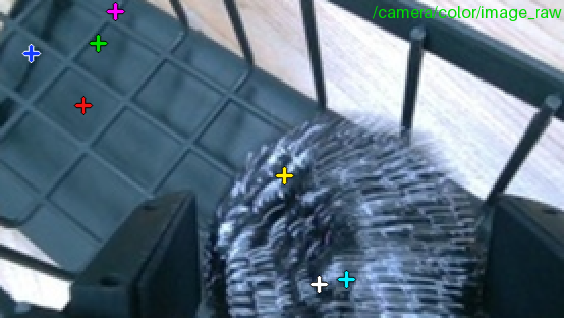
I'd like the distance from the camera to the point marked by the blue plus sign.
From where the picture was taken, the point marked by the blue plus sign is about 20.5 centimetres away.
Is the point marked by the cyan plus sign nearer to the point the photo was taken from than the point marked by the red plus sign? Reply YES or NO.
YES
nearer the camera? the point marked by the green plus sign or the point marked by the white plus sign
Of the point marked by the white plus sign and the point marked by the green plus sign, the one nearer the lens is the point marked by the white plus sign.
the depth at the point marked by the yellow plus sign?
The point marked by the yellow plus sign appears at a camera distance of 9.0 centimetres.
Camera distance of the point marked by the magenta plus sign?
The point marked by the magenta plus sign has a depth from the camera of 20.5 centimetres.
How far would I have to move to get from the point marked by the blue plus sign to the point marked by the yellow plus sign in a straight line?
In the real scene, the point marked by the blue plus sign and the point marked by the yellow plus sign are separated by 15.2 centimetres, point to point.
